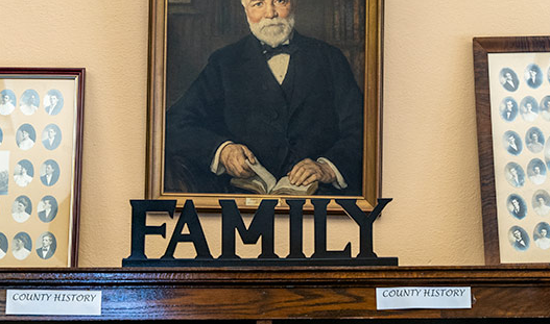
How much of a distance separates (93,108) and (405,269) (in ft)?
3.21

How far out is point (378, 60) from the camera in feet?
7.54

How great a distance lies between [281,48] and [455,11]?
50 centimetres

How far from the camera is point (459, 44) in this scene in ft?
7.80

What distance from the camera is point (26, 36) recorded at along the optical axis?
7.70 feet

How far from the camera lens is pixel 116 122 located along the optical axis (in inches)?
91.2

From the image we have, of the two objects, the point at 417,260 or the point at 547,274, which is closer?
the point at 547,274

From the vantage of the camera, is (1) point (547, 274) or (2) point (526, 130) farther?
(2) point (526, 130)

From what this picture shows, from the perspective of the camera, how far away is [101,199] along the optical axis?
90.0 inches

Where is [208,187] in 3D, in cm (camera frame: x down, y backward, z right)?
(7, -226, -18)

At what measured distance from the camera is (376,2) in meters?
2.32

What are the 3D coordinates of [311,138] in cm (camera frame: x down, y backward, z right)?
(-6, -229, 10)

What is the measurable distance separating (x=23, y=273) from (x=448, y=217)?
1.11m

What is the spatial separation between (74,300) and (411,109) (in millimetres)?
1049

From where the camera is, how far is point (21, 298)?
1.83 metres

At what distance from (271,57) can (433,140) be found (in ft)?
1.62

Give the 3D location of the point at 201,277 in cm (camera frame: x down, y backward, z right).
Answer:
(25, -184, -16)

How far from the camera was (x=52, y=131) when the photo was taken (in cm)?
227

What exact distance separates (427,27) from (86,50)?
3.10 feet

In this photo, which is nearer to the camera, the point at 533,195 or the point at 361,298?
the point at 361,298

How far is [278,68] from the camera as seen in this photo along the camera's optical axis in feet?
7.62
